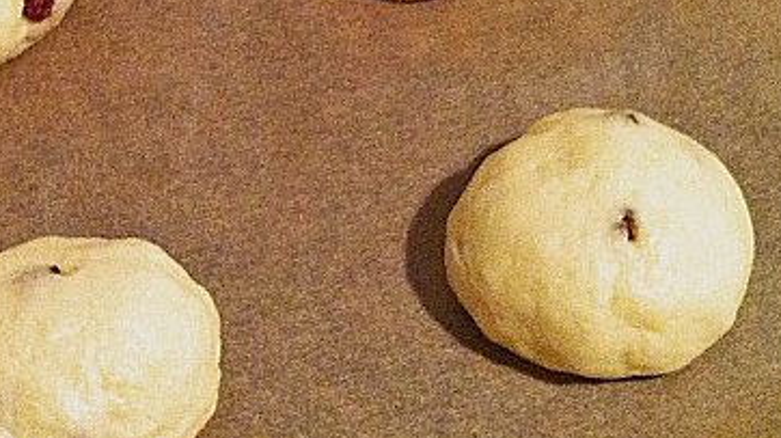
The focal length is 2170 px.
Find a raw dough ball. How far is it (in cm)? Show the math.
Pixel: (600, 244)
Edges: (445, 234), (754, 257)
Size in the image = √((754 − 445)² + (257 − 234)²) = 310 px
Actual size ≈ 7.0 cm
Depth = focal length × actual size ÷ size in the image = 2170 × 7.0 ÷ 310 = 49.0 cm
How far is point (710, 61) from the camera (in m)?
0.546
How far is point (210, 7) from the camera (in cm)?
55.7
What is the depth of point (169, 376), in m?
0.471
